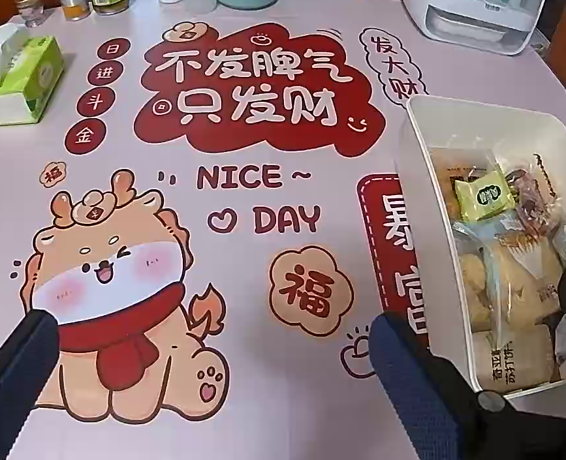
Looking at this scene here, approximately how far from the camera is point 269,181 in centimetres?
43.8

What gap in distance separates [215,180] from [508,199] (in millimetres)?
323

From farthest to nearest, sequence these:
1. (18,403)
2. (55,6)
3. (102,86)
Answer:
1. (55,6)
2. (102,86)
3. (18,403)

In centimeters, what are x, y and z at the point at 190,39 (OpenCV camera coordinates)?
(-13.8, -30.3, 57.6)

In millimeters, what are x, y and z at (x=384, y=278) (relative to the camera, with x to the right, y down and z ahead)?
(101, 48, 388)

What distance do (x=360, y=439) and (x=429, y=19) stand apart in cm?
64.6

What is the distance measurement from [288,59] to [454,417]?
0.572m

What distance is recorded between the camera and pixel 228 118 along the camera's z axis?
1.591ft

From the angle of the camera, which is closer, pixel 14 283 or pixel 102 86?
pixel 14 283

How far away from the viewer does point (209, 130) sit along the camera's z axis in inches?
18.51

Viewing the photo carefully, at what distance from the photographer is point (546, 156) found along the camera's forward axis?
45.6cm

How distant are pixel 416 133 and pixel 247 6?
0.434 meters

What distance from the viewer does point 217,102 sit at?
50.0cm

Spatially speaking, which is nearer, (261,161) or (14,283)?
(14,283)

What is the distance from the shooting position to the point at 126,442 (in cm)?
28.3

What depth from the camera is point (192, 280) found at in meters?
0.369

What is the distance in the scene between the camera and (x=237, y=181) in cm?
43.4
